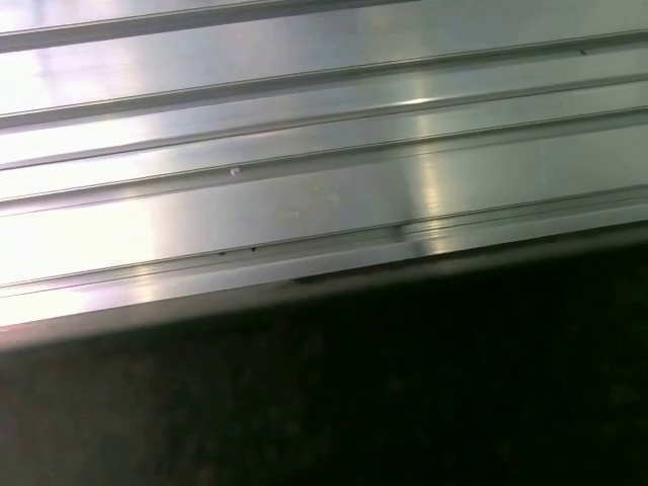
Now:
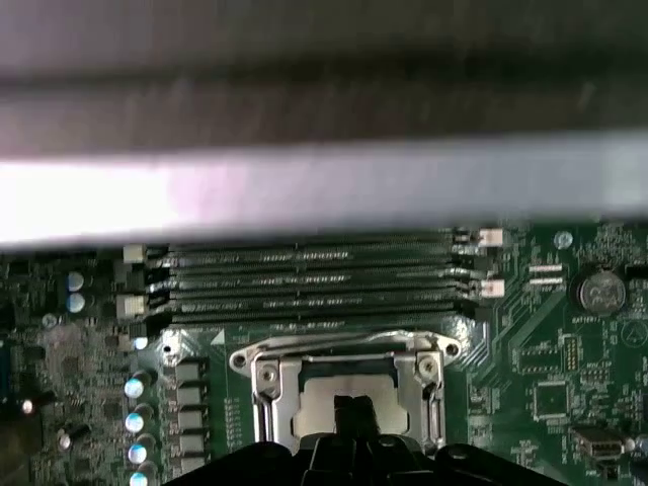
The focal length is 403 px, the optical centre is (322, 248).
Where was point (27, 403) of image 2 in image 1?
out of view
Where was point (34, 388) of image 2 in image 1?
out of view
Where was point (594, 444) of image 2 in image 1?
out of view
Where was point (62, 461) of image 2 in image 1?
out of view
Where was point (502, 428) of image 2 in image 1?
out of view
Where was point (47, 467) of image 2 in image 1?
out of view
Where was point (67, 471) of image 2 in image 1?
out of view
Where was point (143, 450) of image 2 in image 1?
out of view
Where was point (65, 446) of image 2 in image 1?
out of view
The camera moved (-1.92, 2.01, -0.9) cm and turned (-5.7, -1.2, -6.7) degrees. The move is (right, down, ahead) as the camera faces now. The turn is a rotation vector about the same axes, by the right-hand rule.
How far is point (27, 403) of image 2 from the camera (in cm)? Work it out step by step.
Match in image 1: out of view, so can't triangulate
Estimated depth ≈ 16.4 cm
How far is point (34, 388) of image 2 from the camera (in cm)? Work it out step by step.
Match in image 1: out of view, so can't triangulate
Estimated depth ≈ 17.5 cm
